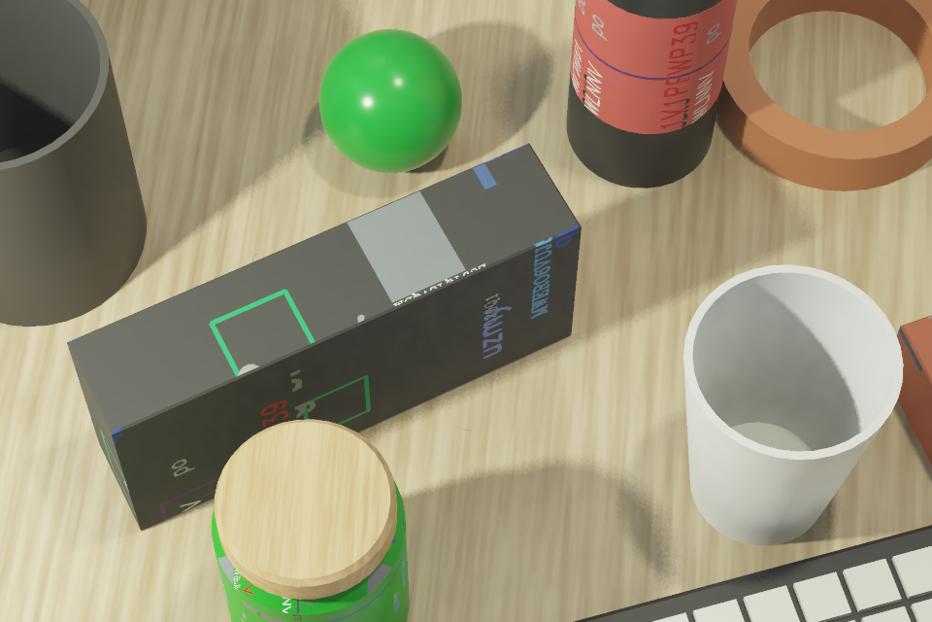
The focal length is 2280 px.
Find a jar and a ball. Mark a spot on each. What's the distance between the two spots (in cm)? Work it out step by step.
Jar: at (311, 529), depth ≈ 74.0 cm
Ball: at (390, 100), depth ≈ 87.4 cm
Offset in the image plane ≈ 15.3 cm
Depth offset = 87.4 − 74.0 = 13.4 cm
Straight-line distance = √(offset in the image plane² + depth offset²) = √(15.3² + 13.4²) = 20.3 cm
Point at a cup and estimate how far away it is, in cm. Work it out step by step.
Pixel: (782, 393)
Edges: (687, 409), (897, 399)
Size in the image = √((897 − 687)² + (409 − 399)²) = 210 px
Real size ≈ 7.0 cm
Depth = focal length × real size ÷ size in the image = 2280 × 7.0 ÷ 210 = 76.0 cm
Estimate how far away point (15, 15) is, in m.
0.845
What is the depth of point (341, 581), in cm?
73.6
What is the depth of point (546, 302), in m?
0.849
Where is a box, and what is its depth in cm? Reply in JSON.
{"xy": [333, 329], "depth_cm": 79.0}
